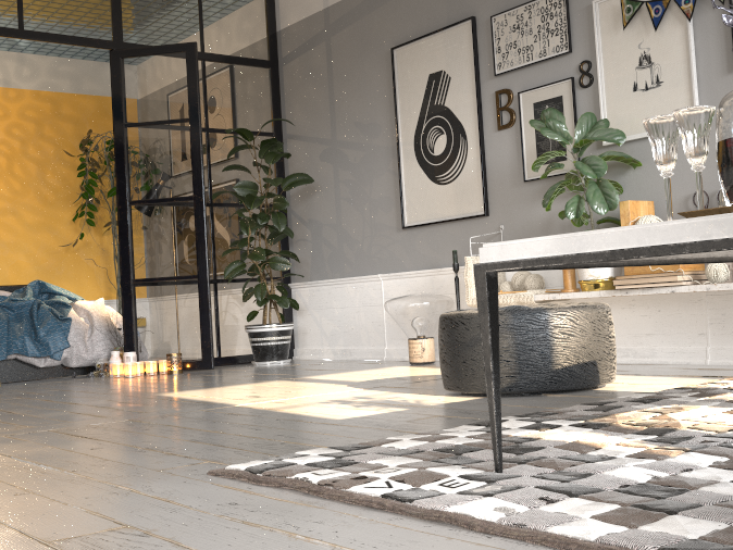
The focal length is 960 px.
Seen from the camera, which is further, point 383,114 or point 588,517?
point 383,114

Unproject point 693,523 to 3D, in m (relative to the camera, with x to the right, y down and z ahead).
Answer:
(0.51, 0.39, 1.50)

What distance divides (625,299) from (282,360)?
9.18 ft

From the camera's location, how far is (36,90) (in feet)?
30.2

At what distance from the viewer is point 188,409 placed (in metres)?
4.06

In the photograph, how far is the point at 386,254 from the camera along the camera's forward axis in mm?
6673

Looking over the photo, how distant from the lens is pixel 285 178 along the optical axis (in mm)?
6972

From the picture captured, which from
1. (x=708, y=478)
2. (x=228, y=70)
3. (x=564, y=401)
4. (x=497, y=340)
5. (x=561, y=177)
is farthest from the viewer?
(x=228, y=70)

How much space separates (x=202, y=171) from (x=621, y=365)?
329 cm

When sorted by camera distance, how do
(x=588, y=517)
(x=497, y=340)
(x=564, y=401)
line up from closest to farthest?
1. (x=588, y=517)
2. (x=497, y=340)
3. (x=564, y=401)

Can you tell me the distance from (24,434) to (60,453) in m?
0.68

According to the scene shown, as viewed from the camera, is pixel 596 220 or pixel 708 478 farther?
pixel 596 220

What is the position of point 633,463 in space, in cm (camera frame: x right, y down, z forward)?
(57, 40, 204)

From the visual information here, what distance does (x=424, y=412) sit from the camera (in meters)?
3.41

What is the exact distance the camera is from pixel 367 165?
22.4 ft

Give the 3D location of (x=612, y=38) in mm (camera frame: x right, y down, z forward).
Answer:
(1303, -1252, 5041)

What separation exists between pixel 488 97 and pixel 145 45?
2710 mm

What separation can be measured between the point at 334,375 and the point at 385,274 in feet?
4.32

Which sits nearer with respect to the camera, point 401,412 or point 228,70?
point 401,412

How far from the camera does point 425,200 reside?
6.29 m

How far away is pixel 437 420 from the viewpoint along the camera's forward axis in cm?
317

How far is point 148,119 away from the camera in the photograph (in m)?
6.84

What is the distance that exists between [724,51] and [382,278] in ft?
9.50
